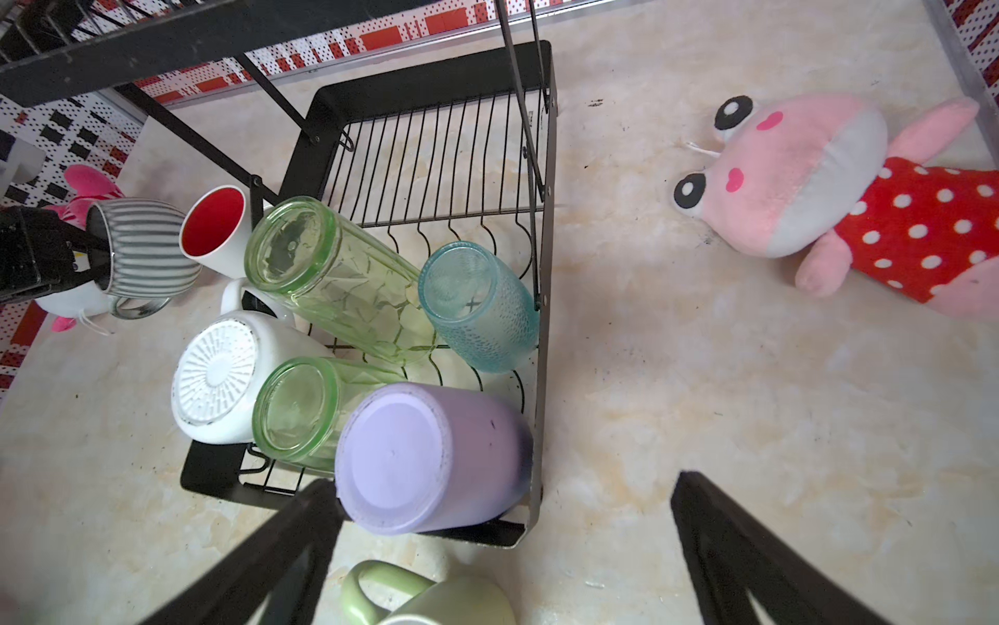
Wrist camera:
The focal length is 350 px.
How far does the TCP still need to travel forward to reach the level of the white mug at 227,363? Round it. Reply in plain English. The white mug at 227,363 is 6 inches ahead.
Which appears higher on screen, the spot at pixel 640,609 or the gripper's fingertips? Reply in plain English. In the image, the gripper's fingertips appear higher than the spot at pixel 640,609.
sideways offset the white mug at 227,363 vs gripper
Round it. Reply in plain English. 8 inches left, roughly.
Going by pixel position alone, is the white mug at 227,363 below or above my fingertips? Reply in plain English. The white mug at 227,363 appears above the fingertips in the picture.
